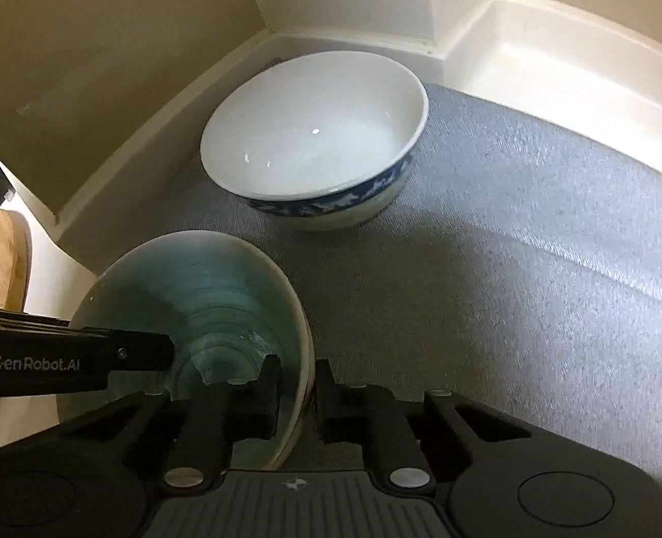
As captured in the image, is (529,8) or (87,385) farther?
(529,8)

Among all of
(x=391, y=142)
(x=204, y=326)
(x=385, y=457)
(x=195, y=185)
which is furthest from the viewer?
(x=195, y=185)

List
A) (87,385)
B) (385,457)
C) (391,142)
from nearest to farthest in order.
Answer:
(385,457) < (87,385) < (391,142)

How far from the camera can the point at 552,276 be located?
0.526 feet

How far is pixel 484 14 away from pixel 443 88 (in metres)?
0.084

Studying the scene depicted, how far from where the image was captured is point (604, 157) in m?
0.183

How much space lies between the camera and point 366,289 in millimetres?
179

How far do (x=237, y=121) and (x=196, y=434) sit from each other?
0.186 meters

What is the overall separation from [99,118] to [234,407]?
0.718 ft

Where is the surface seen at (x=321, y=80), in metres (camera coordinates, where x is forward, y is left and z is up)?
(0.201, 0.004, 0.109)

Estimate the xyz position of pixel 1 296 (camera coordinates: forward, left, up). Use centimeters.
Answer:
(23.3, 28.1, -2.2)

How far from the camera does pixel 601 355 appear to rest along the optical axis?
137mm

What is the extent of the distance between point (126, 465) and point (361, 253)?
15.1 cm

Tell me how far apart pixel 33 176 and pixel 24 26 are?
97mm

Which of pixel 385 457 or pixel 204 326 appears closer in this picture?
pixel 385 457

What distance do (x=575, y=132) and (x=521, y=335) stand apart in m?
0.144

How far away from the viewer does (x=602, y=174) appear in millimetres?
178

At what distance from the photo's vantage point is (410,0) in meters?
0.175

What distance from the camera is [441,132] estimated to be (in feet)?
0.702

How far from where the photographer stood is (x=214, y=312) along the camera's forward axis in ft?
0.519

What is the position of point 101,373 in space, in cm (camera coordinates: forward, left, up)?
(10.7, 7.6, -3.5)

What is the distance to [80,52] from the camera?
167mm

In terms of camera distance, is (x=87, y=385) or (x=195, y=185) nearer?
(x=87, y=385)
